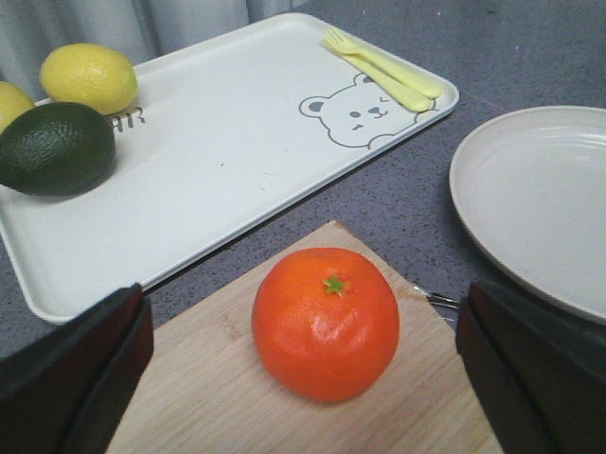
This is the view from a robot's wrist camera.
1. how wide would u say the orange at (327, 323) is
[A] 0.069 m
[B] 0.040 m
A
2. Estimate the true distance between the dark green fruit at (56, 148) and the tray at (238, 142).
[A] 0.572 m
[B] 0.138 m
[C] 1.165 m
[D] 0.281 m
B
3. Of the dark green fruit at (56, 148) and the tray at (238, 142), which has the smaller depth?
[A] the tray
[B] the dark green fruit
B
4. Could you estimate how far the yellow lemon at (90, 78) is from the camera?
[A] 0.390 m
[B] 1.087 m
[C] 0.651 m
A
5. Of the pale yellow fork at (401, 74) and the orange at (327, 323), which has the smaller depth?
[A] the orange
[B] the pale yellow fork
A
